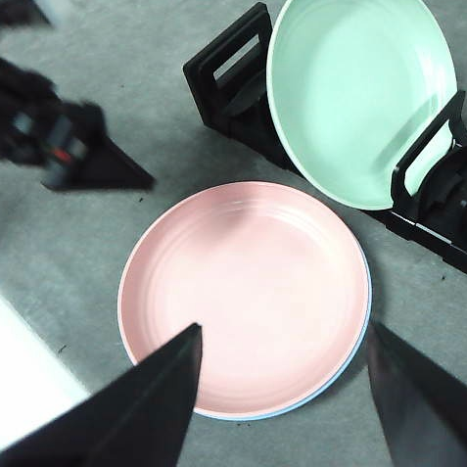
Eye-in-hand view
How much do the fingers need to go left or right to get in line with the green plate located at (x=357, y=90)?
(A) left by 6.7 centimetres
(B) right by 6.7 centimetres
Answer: (B)
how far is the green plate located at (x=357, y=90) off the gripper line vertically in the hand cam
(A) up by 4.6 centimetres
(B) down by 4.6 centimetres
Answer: (A)
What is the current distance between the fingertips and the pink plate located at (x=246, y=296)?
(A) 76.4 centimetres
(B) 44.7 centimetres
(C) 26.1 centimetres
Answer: (C)
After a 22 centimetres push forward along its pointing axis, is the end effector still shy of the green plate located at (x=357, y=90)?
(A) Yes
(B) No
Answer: (A)
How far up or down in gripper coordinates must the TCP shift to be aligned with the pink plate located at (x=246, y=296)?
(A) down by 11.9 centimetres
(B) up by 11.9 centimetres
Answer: (A)
